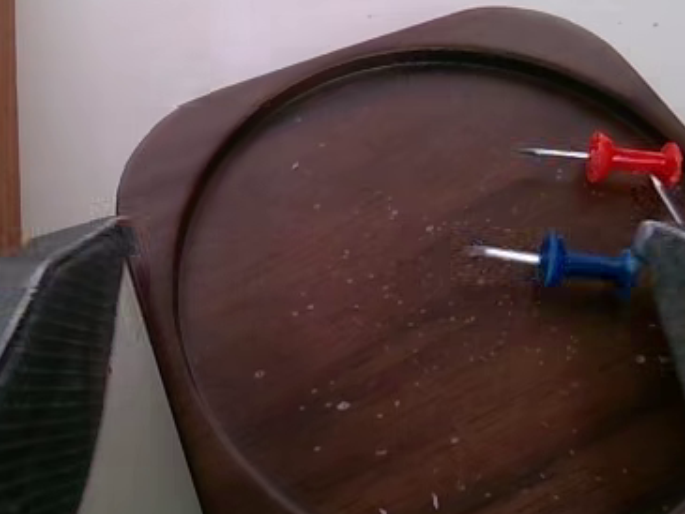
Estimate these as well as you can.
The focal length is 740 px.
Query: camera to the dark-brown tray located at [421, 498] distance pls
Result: 9.5 cm.
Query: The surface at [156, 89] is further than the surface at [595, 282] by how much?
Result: 2.4 cm.
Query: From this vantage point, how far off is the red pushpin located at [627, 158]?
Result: 12.1 cm.
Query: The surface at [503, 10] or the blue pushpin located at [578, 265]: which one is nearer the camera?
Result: The blue pushpin located at [578, 265].
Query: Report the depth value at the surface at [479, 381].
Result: 10.4 cm.
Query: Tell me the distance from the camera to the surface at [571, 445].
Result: 9.9 cm.
